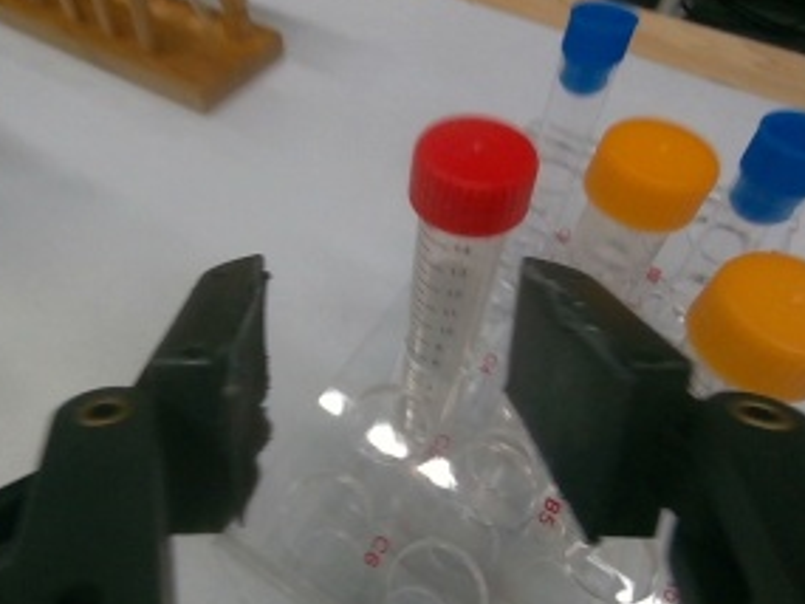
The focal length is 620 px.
- Would the left-right distance between the red cap located at x=473, y=170 and the blue cap located at x=797, y=151 start shrinking if the red cap located at x=473, y=170 rolled toward the right of the picture?
- yes
- If the camera photo were rotated 360 degrees, which side of the red cap located at x=473, y=170 would the blue cap located at x=797, y=151 appear on: right or left?
- right
